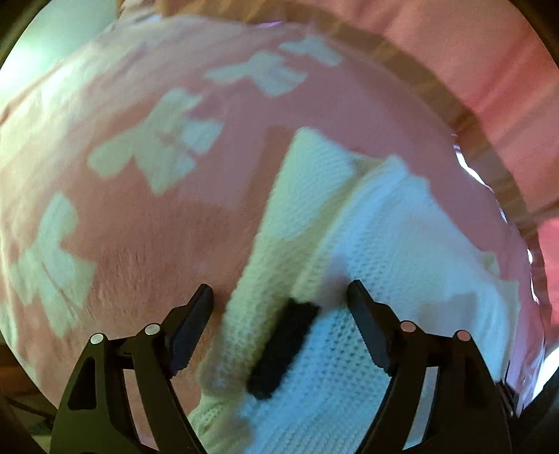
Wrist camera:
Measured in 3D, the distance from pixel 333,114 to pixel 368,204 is 117mm.
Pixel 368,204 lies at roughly 149mm from the camera.
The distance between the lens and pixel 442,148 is 294mm.
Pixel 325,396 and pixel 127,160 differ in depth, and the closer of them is pixel 325,396.
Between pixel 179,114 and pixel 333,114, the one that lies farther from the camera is pixel 333,114.
